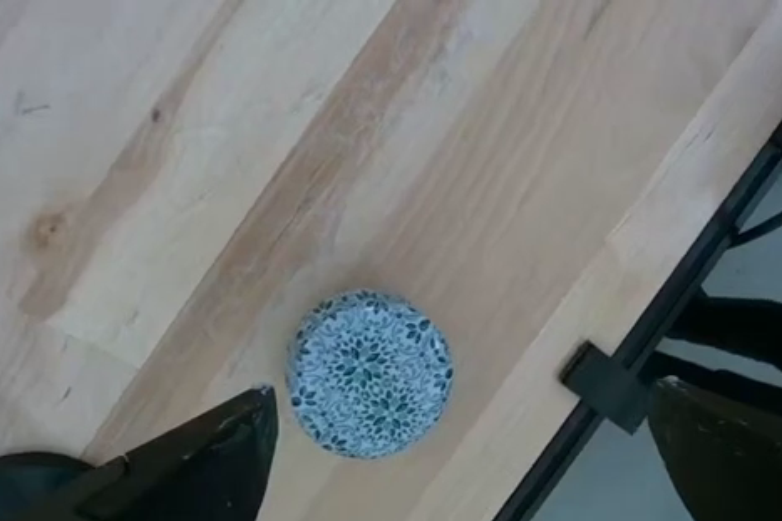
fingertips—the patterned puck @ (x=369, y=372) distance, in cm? About 9.1 centimetres.
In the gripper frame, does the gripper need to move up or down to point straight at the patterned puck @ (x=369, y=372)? Down.
